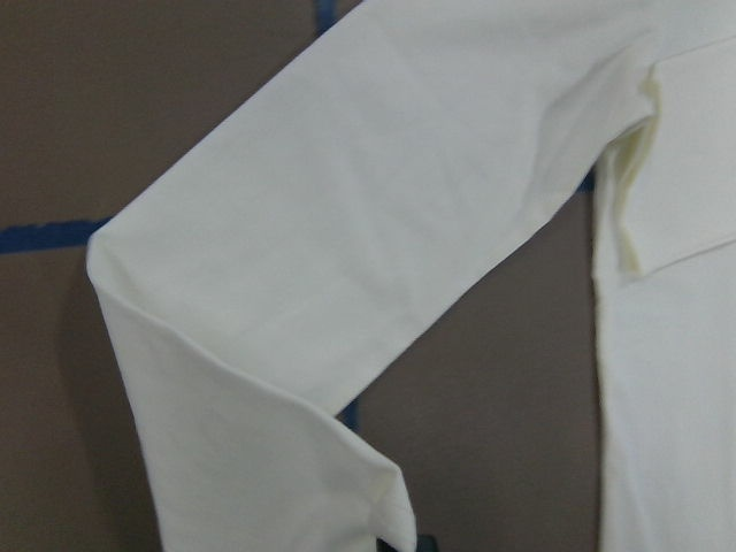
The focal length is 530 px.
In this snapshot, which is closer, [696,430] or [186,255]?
[186,255]

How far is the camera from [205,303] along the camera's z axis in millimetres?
219

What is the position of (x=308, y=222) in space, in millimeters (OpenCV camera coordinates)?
(-26, -25, 235)

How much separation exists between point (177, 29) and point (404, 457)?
214mm

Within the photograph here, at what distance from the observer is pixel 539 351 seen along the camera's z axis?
289mm

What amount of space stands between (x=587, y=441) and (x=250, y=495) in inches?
7.54

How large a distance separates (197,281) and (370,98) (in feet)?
0.37

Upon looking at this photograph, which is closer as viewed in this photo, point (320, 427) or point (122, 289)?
point (122, 289)

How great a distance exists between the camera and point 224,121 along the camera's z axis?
0.724ft

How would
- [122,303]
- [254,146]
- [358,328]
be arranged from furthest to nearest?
[358,328] → [254,146] → [122,303]

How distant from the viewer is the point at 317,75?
23.4 cm

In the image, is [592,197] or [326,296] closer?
[326,296]

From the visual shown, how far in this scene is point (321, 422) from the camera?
22.9 cm

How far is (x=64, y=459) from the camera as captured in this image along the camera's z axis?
0.682 feet

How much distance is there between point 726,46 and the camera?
337 millimetres

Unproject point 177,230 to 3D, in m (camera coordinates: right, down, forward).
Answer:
(-0.077, -0.020, 0.215)

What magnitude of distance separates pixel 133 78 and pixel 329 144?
0.268ft

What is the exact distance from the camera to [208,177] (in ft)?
0.72

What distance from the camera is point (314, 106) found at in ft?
0.77

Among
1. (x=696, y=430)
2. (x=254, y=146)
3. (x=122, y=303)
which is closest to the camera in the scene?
(x=122, y=303)

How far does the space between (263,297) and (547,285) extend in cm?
15.4

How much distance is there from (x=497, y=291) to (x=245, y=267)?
129 millimetres

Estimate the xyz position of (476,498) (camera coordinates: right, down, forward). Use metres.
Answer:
(0.056, 0.114, 0.278)
